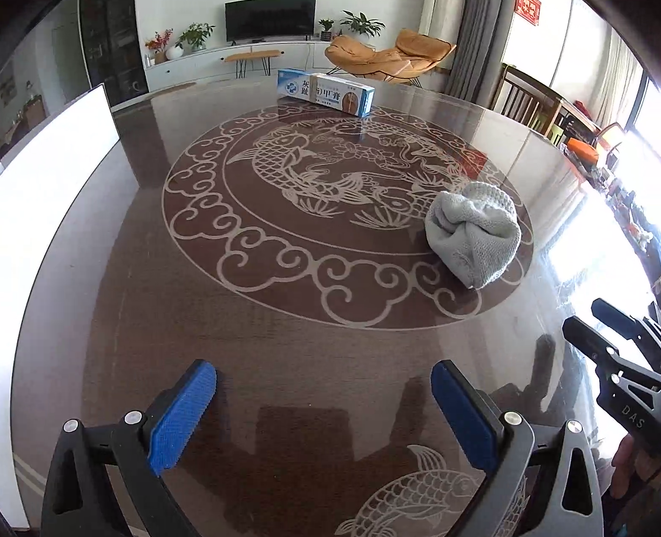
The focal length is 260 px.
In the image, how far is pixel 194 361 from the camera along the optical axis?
0.10 metres

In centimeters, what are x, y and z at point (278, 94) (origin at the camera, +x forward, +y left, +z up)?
(32.9, 7.6, 26.8)

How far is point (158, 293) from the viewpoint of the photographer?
130 millimetres

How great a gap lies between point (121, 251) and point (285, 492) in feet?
0.61

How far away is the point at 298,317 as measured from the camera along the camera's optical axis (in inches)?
5.14

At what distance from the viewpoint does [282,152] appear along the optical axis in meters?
0.22

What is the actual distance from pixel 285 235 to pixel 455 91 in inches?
108.17

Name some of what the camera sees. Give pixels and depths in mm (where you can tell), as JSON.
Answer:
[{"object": "blue-and-white carton", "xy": [326, 94], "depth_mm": 284}, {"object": "dark glossy worktop", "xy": [286, 333], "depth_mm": 125}, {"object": "white container", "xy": [53, 163]}]

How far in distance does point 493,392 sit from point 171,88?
10.213 ft

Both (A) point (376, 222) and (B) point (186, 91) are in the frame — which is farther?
(B) point (186, 91)

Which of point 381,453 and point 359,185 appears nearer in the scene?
point 381,453

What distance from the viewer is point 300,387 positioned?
110 millimetres

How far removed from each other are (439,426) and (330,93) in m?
0.35

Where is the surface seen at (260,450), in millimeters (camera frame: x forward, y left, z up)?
(91, 31, -80)

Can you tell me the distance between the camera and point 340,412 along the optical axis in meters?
0.10

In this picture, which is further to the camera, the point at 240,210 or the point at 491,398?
the point at 240,210

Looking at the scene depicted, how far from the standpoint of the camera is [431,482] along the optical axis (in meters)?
0.09

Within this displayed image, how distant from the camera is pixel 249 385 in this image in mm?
108
